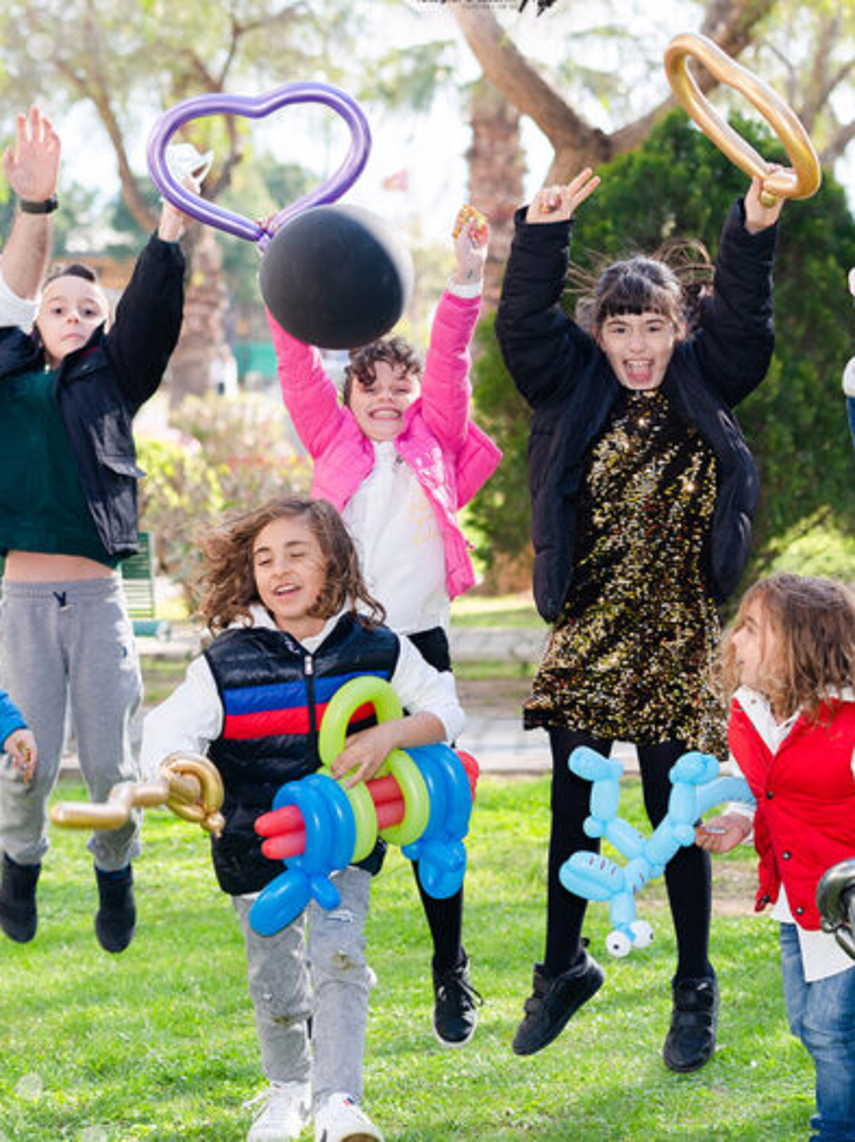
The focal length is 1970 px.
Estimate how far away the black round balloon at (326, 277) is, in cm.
386.1
